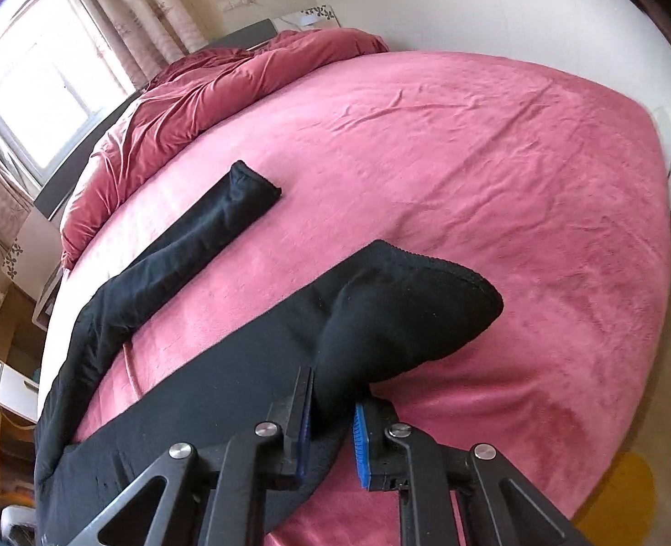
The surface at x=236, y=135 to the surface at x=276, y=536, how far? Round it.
80 cm
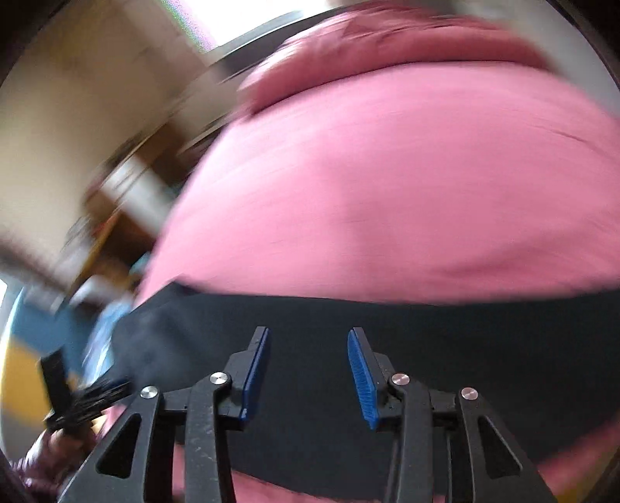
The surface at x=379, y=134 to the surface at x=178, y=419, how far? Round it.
51 cm
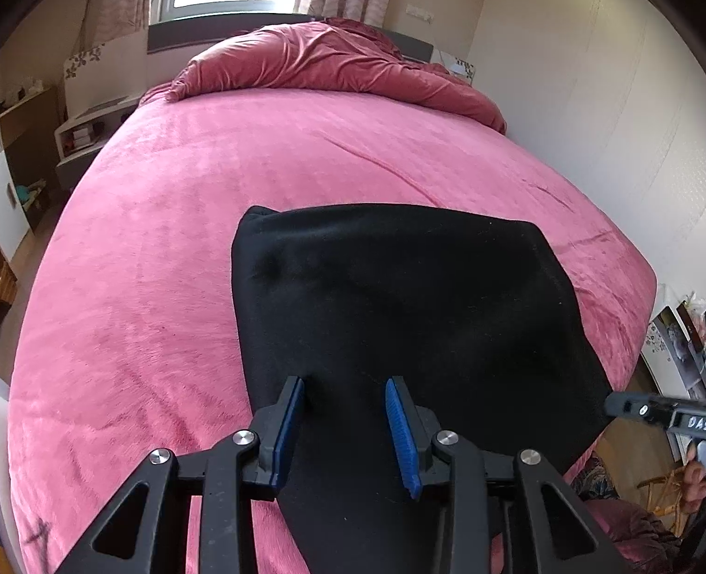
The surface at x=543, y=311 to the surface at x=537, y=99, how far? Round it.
225 cm
